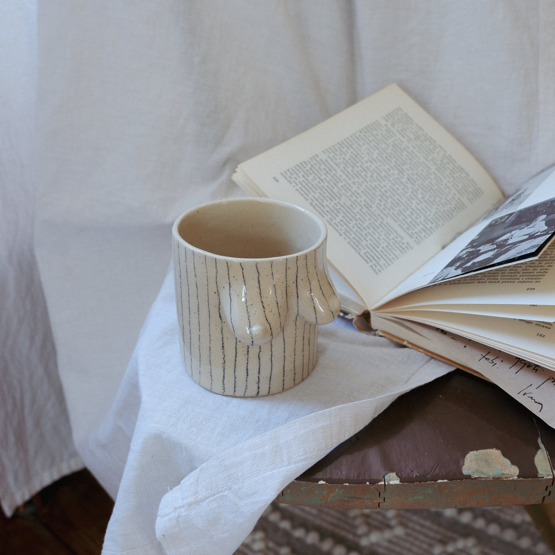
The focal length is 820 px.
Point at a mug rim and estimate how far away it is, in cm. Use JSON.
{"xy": [252, 199], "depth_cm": 46.6}
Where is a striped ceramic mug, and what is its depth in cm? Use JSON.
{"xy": [250, 295], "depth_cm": 41.1}
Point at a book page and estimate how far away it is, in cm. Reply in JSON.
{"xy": [377, 187], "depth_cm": 57.9}
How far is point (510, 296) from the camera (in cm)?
44.5
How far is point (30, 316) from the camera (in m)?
0.697
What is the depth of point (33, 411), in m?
0.727
